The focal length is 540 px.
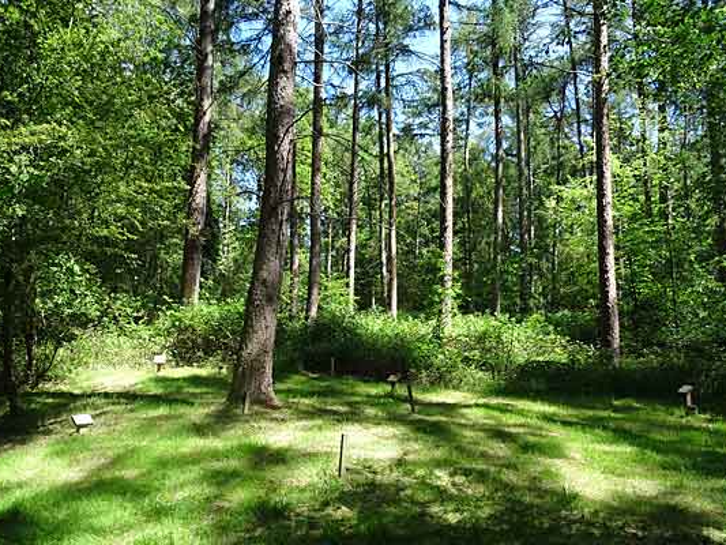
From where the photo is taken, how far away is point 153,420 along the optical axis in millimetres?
7785

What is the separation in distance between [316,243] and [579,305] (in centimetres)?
1446

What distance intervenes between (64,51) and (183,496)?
22.6ft

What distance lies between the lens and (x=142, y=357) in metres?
13.0

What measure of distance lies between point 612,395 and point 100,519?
914 cm

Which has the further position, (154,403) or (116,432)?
(154,403)

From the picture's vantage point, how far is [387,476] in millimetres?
5889

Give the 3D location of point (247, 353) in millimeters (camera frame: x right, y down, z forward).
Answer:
(-1765, 1234, 8186)

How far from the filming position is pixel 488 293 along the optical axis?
31523mm

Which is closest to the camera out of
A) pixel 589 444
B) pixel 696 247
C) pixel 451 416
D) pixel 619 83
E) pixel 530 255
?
pixel 589 444

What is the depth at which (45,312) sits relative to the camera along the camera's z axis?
8711 millimetres

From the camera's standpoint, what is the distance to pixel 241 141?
2179cm

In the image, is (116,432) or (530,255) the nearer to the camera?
(116,432)

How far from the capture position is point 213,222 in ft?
81.9

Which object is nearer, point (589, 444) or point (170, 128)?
point (589, 444)

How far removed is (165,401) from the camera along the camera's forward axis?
898cm

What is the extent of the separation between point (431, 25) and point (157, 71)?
30.3 ft

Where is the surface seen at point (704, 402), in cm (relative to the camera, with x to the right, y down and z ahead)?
(600, 229, 968)

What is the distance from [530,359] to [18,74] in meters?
10.7

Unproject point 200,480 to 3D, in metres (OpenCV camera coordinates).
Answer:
(-1.73, 2.21, 5.71)

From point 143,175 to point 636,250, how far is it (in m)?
12.7

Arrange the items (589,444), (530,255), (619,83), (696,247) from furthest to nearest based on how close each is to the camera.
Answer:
(530,255) > (696,247) > (619,83) > (589,444)

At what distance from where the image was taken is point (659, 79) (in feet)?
32.5
